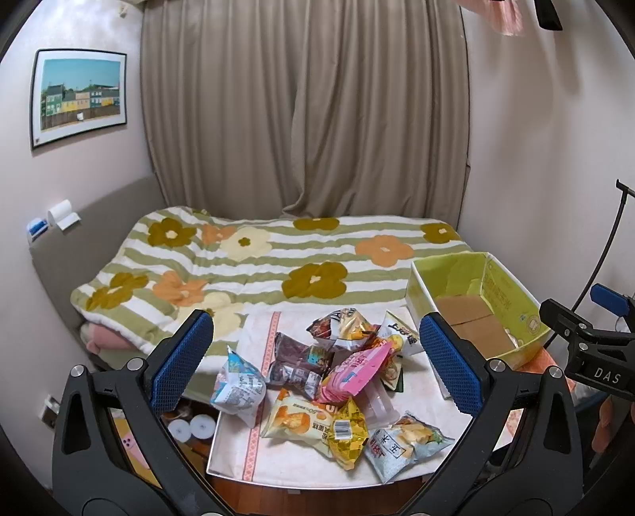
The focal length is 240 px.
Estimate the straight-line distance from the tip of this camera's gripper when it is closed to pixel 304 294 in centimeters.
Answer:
79.9

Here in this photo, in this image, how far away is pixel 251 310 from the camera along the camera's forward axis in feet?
2.667

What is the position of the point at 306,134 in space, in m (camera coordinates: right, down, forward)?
(-0.066, -0.635, 1.317)

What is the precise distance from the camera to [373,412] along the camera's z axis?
31.6cm

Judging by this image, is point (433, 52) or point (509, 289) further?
point (433, 52)

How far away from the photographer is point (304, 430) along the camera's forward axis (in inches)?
10.98

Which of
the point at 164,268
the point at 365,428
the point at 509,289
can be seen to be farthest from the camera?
the point at 164,268

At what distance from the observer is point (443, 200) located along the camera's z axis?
5.004 ft

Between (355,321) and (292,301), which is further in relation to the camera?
(292,301)

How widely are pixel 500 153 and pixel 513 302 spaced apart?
3.359 ft

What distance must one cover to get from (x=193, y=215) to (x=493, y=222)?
6.070ft

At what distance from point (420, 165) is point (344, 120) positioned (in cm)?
57.9

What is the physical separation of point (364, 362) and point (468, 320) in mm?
351

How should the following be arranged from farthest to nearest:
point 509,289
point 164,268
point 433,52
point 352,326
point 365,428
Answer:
point 433,52 > point 164,268 > point 509,289 > point 352,326 > point 365,428

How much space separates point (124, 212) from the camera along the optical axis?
107.0cm

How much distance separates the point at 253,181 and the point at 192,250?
648 millimetres

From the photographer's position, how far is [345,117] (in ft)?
4.311

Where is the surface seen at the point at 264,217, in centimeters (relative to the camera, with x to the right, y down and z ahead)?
(-37.2, -18.9, 168.1)

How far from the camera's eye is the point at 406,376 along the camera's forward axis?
15.79 inches

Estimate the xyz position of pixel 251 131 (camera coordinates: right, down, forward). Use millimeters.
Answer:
(-416, -710, 1390)

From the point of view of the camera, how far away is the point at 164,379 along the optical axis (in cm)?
6.4

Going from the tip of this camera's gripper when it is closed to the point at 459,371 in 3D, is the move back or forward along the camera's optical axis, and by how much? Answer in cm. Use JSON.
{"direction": "back", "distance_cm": 5.9}

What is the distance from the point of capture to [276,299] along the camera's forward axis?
878 mm

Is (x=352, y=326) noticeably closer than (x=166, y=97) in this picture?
Yes

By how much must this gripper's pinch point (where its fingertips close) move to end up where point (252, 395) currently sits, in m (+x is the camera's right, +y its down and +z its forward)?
(-0.098, 0.196, 0.178)

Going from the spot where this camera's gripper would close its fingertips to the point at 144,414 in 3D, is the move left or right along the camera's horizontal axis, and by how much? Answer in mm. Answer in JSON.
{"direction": "left", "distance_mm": 50}

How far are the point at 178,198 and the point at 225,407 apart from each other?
1.673 m
